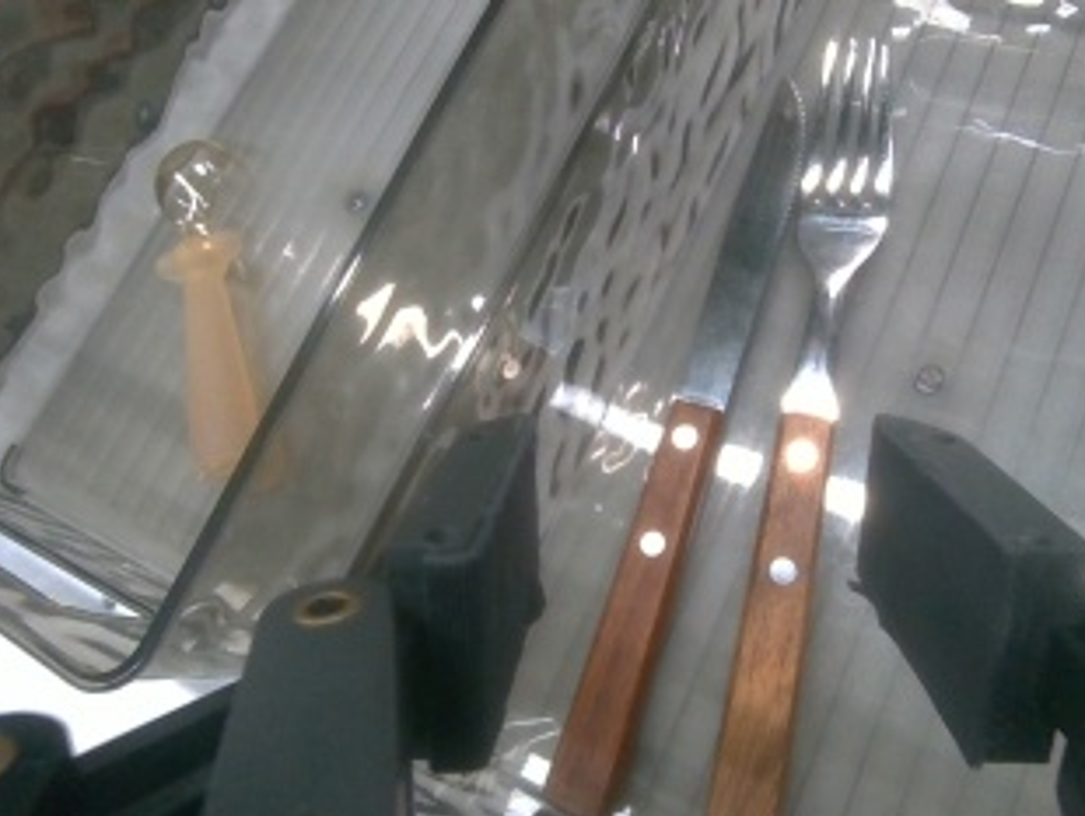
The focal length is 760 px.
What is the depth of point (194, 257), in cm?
23.3
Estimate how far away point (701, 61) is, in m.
0.183
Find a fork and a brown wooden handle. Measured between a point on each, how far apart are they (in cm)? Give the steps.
Fork: at (848, 166), depth ≈ 21.4 cm
Brown wooden handle: at (600, 733), depth ≈ 17.1 cm
Offset across the image ≈ 15.8 cm
Depth offset = 21.4 - 17.1 = 4.3 cm
Total distance = √(offset across the image² + depth offset²) = √(15.8² + 4.3²) = 16.4 cm
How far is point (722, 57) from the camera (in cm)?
19.3
